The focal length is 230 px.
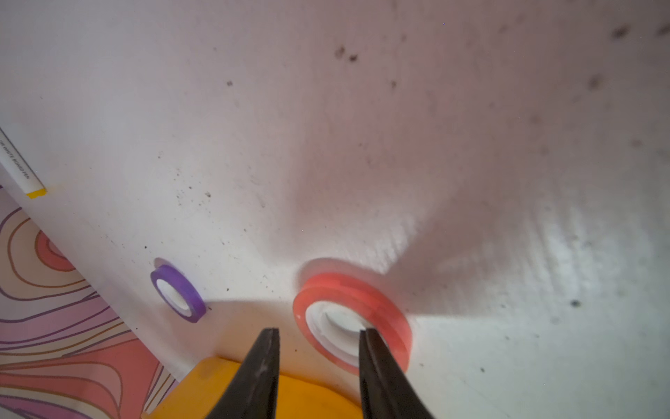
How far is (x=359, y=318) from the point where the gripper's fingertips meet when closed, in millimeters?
17

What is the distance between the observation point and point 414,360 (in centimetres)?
10.4

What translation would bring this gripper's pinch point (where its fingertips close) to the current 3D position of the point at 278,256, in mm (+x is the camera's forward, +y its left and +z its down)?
(20, 24, -29)

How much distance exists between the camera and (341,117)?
0.069 m

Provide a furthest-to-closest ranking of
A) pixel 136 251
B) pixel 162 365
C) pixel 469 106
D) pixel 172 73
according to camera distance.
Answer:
pixel 162 365, pixel 136 251, pixel 172 73, pixel 469 106

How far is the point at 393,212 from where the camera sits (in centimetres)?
7.5

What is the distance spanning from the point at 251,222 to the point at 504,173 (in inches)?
3.85

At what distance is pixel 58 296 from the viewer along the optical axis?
43.8 centimetres

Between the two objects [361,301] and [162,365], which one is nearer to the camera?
[361,301]

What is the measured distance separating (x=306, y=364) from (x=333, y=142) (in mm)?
145

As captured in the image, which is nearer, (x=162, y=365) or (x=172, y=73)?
(x=172, y=73)

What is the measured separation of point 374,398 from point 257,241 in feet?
0.260

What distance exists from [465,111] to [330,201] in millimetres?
47

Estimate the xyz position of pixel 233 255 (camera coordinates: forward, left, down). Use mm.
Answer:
(136, 53, 25)

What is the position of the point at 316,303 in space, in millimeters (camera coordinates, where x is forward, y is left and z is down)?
(108, 4, 40)

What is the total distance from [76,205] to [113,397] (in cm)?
44.5

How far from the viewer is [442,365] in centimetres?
9.7

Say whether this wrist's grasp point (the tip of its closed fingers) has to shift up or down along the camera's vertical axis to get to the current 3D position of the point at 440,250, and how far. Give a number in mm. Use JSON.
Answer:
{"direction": "up", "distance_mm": 39}

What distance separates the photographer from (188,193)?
12.8 cm

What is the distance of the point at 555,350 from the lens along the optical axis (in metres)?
0.071

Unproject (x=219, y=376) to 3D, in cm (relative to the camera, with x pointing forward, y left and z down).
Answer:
(21.2, 9.6, 14.1)

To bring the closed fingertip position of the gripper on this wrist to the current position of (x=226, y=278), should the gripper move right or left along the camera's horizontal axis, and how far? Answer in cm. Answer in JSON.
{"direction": "left", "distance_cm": 6.6}

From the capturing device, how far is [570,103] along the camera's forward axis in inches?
1.80

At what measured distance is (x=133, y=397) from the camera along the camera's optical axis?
0.480 m

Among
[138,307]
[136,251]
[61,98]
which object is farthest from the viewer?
[138,307]
